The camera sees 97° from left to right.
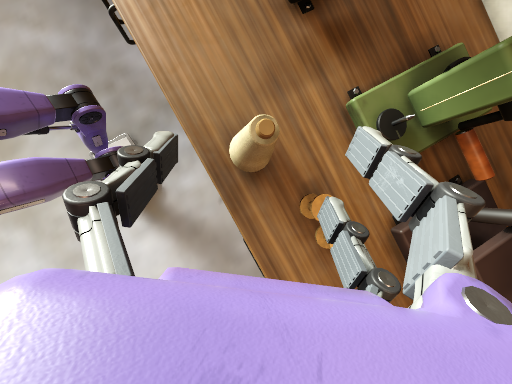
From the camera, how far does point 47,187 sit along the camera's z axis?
547 millimetres

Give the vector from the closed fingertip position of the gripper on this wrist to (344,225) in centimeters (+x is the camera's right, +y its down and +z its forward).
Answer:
(5.5, 3.7, 0.0)

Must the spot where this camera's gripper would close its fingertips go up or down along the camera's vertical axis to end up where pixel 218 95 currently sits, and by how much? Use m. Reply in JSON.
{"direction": "up", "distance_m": 0.145}

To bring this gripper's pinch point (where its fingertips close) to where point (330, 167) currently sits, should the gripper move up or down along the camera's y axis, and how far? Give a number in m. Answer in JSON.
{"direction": "up", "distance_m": 0.029}

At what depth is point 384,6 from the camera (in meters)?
0.419

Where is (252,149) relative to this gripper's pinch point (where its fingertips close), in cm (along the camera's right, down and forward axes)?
(-0.7, -3.7, 12.8)

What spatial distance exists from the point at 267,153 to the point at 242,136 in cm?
3.8

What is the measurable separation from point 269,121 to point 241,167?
13.3 centimetres

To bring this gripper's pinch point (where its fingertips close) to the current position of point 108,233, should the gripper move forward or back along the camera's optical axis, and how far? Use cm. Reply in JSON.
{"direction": "back", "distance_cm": 7.5}

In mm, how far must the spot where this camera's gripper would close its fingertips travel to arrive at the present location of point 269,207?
244

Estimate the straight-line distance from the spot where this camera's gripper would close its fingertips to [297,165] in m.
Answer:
0.259

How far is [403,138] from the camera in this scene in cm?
39.0

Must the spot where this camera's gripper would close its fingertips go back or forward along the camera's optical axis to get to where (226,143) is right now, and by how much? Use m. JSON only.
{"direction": "forward", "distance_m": 0.229}

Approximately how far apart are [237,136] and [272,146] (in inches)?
2.84

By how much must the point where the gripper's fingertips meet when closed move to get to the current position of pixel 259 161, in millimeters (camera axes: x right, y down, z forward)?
(3, -28, 172)

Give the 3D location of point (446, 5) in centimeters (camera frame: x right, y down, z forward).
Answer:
(37.1, -36.3, 43.9)

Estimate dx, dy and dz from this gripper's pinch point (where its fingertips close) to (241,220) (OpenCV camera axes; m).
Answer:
(-0.027, 0.063, 0.232)

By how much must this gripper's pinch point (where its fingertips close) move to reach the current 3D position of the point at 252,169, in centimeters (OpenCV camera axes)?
(-0.8, -2.1, 21.5)

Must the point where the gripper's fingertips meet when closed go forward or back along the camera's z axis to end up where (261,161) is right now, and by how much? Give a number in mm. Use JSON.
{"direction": "forward", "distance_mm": 175}

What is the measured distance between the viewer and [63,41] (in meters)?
1.114
